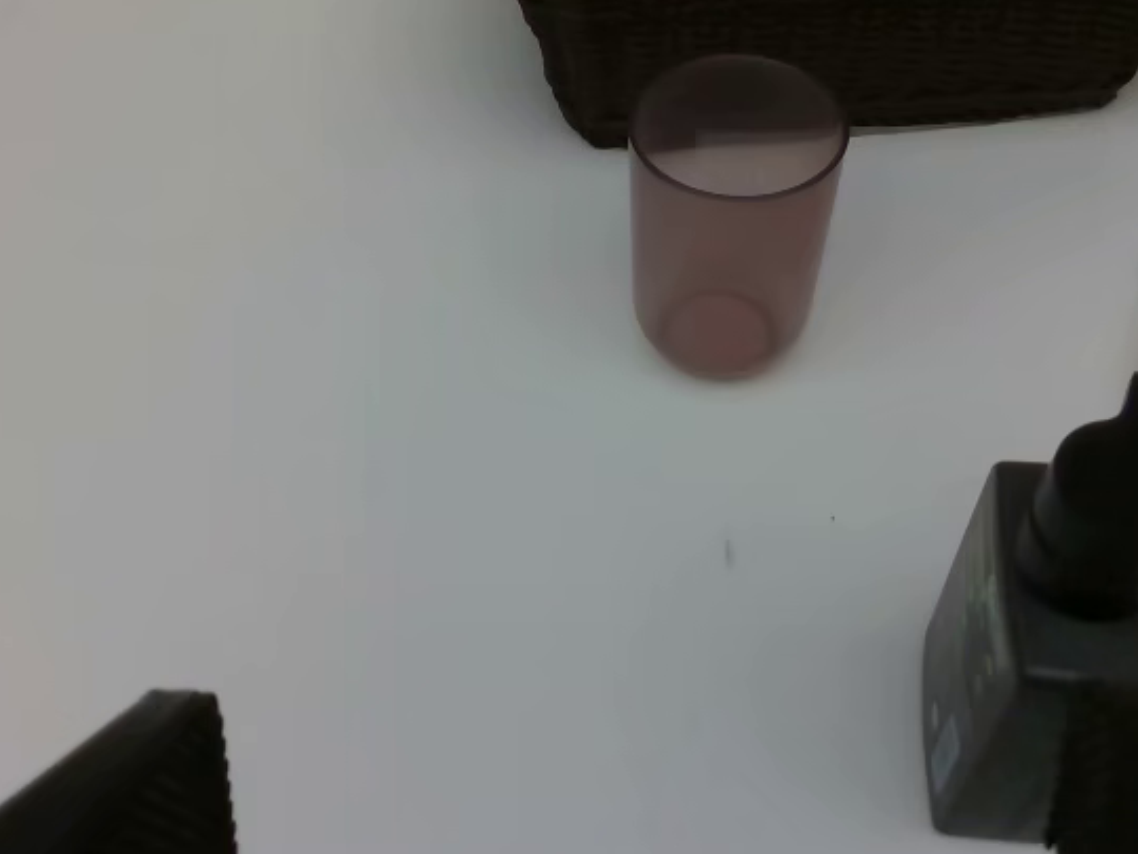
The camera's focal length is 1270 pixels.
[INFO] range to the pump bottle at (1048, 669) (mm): 264
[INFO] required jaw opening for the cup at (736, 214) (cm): 6
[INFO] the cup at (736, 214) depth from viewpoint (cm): 37
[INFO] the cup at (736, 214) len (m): 0.11
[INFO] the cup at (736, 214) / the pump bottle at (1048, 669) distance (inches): 6
